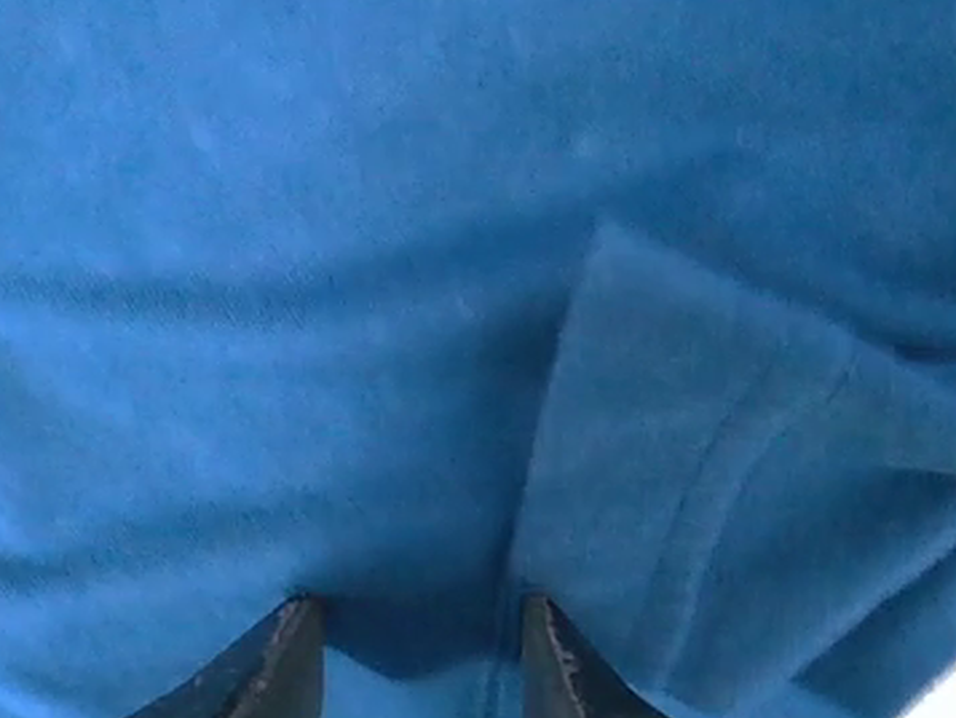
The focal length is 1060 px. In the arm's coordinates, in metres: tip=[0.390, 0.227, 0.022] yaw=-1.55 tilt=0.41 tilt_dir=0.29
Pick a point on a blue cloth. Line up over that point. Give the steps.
Blue cloth: pixel (108, 253)
Going straight down, the gripper lands at: (423, 607)
Gap right in the image ≈ -0.039 m
Gap up in the image ≈ 0.052 m
Image right, in the arm's axes = (cos(yaw), sin(yaw)) = (cos(-1.55), sin(-1.55)) = (0.021, -1.000)
Image up, in the arm's axes = (-sin(yaw), cos(yaw)) = (1.000, 0.021)
Move = gap right × image right + gap up × image up = -0.039 × (0.021, -1.000) + 0.052 × (1.000, 0.021) = (0.051, 0.040) m
Goal = tip + move = (0.390, 0.227) + (0.051, 0.040) = (0.441, 0.267) m
Distance to move = √(0.051² + 0.040²) = 0.065 m
Lined up already (within 0.02 m)? 0.065 ≥ 0.02, so no
